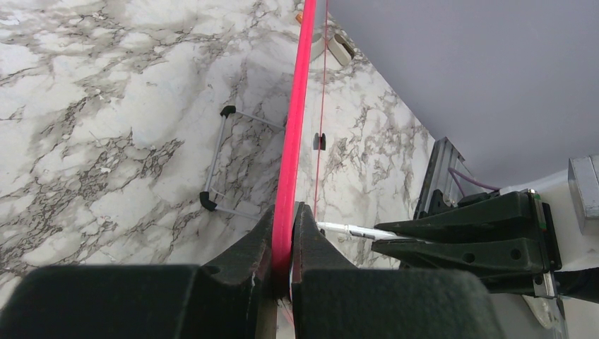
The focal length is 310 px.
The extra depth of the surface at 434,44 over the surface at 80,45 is 0.375 m.
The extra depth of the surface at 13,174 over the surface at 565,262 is 0.053 m.
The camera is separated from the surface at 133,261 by 0.289 m.
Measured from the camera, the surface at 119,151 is 0.322 m away.
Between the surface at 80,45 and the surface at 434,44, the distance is 0.697 m.
